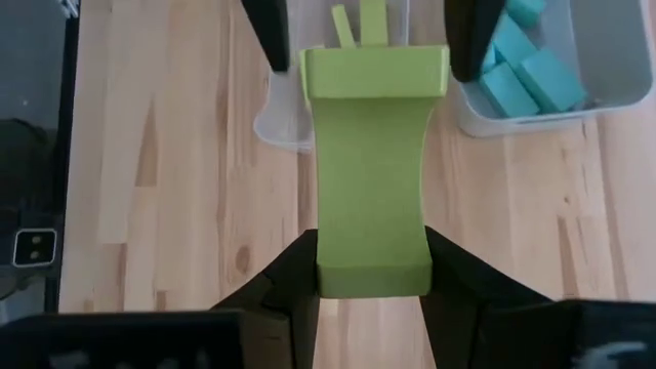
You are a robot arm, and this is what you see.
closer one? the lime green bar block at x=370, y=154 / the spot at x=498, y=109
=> lime green bar block at x=370, y=154
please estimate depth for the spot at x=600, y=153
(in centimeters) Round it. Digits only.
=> 33
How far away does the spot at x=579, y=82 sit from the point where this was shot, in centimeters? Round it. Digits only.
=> 33
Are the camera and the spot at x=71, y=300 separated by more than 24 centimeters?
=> Yes.
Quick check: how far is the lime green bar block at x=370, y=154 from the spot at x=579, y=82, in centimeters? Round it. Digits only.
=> 36
